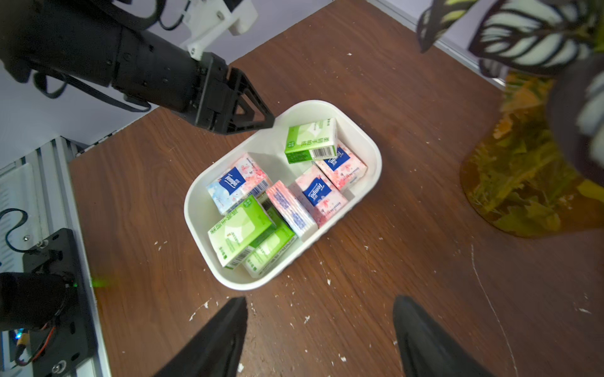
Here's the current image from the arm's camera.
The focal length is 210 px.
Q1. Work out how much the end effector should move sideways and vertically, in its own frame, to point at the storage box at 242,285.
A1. 0.080 m left, 0.103 m down

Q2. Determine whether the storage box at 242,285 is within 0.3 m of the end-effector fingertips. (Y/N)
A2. Y

